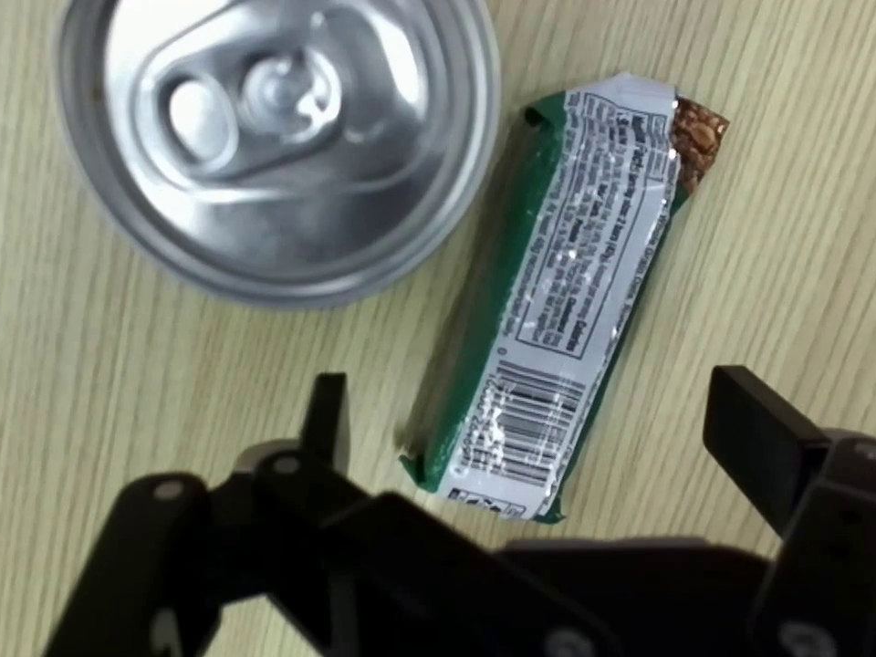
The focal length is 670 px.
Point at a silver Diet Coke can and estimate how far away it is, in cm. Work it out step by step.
Location: (288, 220)
Endpoints: (76, 154), (490, 154)
Apparent size = 490 - 76 = 414 px
Real size ≈ 5.2 cm
Distance from the camera = focal length × real size / apparent size = 670 × 5.2 / 414 = 8.4 cm
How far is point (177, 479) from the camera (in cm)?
10.9
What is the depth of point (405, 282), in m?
0.194
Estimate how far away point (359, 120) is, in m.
0.083
